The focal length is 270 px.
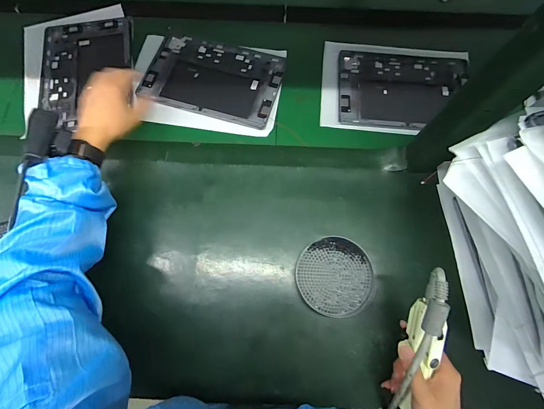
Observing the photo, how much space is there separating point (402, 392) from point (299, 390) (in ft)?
0.456

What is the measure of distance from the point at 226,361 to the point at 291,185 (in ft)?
0.922

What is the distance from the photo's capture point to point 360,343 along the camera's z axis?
387 millimetres

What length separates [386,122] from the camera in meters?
0.506

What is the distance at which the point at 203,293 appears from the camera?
16.00 inches

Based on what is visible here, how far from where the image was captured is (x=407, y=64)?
54.7 cm

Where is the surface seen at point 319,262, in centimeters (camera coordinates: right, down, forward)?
(7.2, 8.8, 41.6)

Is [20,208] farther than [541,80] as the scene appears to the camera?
Yes

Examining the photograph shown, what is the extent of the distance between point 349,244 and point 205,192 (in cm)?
24.8

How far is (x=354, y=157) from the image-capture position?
1.557 feet

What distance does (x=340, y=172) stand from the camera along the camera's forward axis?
465 mm

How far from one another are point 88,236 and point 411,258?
1.498ft

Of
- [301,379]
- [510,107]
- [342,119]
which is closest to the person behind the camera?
[510,107]

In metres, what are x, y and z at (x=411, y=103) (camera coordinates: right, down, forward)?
(0.268, -0.192, 0.523)

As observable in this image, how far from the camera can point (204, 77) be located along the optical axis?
53.2cm

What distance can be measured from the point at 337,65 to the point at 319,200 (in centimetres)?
28.5

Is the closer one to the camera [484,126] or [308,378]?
[484,126]

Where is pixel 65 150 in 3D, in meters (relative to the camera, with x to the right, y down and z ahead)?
(-0.264, -0.069, 0.349)

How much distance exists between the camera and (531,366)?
0.320 m

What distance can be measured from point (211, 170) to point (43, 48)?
44.5 centimetres

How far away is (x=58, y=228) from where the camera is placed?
1.023 feet

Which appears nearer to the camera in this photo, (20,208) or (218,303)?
(20,208)

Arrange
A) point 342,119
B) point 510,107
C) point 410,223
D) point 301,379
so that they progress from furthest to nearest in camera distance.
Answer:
point 342,119, point 410,223, point 301,379, point 510,107
